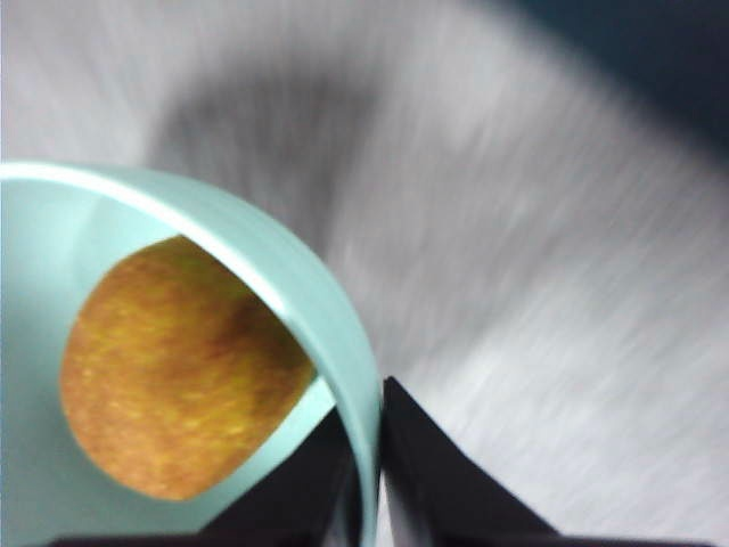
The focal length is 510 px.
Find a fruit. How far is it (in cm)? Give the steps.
Pixel: (183, 370)
Edges: (87, 297), (253, 451)
Size in the image = √((253 − 87)² + (451 − 297)²) = 226 px
True size ≈ 5.0 cm
Depth = focal length × true size / size in the image = 510 × 5.0 / 226 = 11.3 cm
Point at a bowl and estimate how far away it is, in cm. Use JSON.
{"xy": [74, 219], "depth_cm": 12.7}
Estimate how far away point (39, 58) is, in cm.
15.0
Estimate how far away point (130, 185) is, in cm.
7.8
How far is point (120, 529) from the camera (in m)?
0.139
